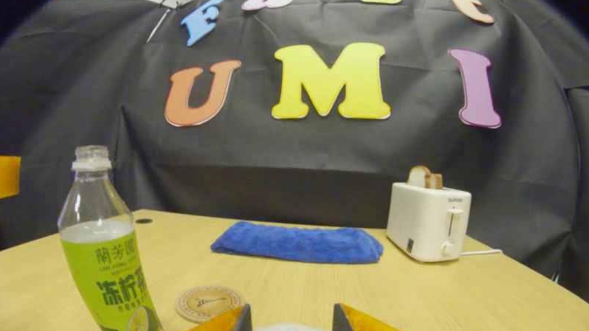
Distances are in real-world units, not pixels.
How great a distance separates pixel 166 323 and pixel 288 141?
2.177ft

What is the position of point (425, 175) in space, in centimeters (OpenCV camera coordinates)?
(31.1, 1.0, 52.4)

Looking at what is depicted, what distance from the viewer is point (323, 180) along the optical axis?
73.9 cm

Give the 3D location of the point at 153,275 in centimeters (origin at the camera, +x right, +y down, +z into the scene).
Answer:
(-23.3, 18.9, 30.9)

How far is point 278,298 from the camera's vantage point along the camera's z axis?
27.7 cm

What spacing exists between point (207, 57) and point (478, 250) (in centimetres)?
120.3

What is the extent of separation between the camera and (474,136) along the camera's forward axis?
0.601m

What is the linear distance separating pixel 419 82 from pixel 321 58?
0.329m

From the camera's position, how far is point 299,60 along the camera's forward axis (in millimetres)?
792

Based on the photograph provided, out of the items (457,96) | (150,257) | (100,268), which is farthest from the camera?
(457,96)

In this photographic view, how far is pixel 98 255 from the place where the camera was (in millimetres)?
99

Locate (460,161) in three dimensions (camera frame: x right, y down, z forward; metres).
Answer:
(0.499, -0.046, 0.622)

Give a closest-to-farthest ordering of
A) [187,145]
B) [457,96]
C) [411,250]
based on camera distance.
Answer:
[411,250] → [457,96] → [187,145]

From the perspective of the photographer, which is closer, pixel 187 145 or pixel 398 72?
pixel 398 72

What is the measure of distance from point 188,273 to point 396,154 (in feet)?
2.084

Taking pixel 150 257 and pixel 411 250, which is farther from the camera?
pixel 411 250

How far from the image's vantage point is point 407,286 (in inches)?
12.23

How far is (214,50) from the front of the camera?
0.897 m

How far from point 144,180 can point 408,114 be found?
1056 millimetres

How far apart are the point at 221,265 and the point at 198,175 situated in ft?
1.773

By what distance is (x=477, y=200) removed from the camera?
23.89 inches

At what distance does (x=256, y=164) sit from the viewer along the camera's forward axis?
31.37 inches

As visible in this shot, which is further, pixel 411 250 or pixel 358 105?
pixel 358 105
